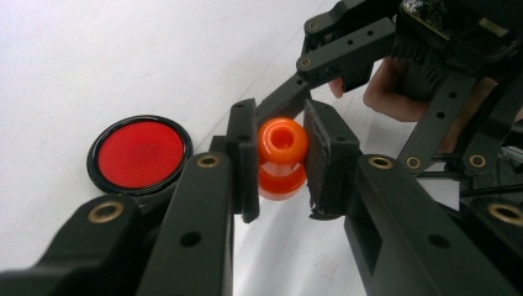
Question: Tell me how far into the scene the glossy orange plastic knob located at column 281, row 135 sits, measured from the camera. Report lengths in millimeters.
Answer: 106 millimeters

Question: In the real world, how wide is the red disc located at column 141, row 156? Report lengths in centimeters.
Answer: 5.4 centimeters

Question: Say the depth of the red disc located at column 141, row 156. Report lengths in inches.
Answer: 7.2 inches

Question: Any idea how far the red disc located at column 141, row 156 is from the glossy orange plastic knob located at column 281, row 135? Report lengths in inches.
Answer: 4.7 inches

